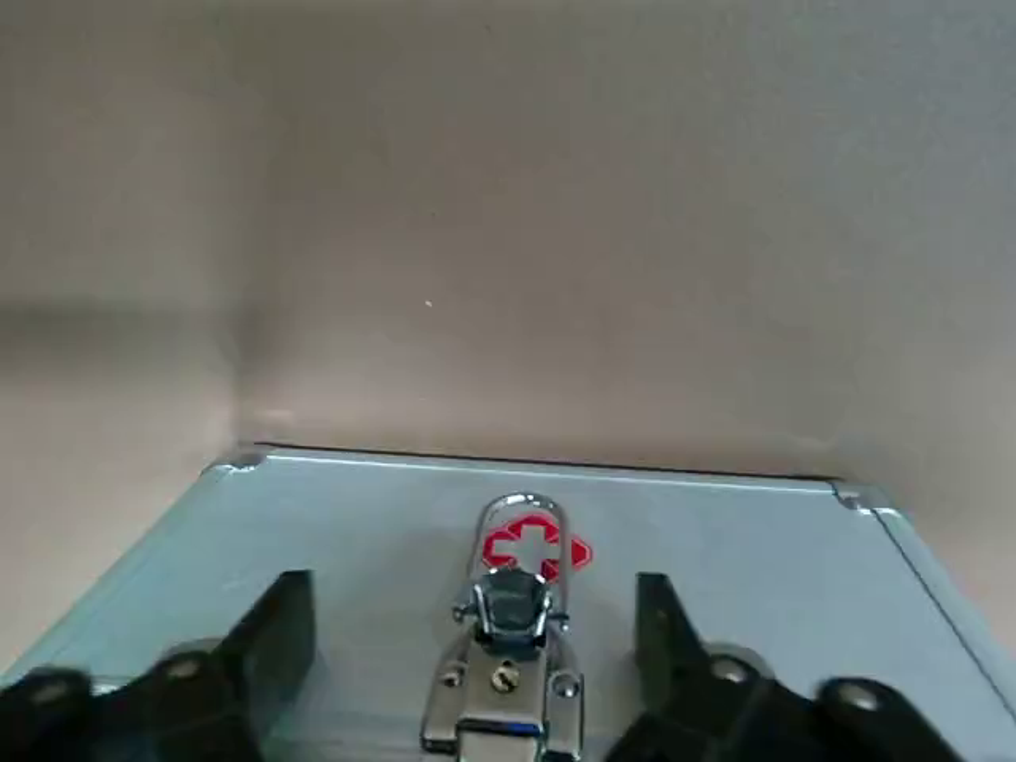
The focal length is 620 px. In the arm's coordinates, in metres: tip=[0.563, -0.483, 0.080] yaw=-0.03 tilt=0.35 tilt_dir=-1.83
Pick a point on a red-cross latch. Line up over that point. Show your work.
Red-cross latch: pixel (516, 592)
Spot straight below the gripper: (478, 589)
Offset right in the image ≈ 0.011 m
Offset up in the image ≈ 0.012 m
Image right, in the arm's axes = (cos(yaw), sin(yaw)) = (cos(-0.03), sin(-0.03)) = (1.000, -0.030)
Image up, in the arm's axes = (-sin(yaw), cos(yaw)) = (0.030, 1.000)
Move = offset right · image right + offset up · image up = 0.011 · (1.000, -0.030) + 0.012 · (0.030, 1.000) = (0.011, 0.012) m
Target = tip + move = (0.563, -0.483) + (0.011, 0.012) = (0.574, -0.471) m
Distance to move = √(0.011² + 0.012²) = 0.016 m
Lined up before the move (within 0.02 m)? 0.016 < 0.02, so yes
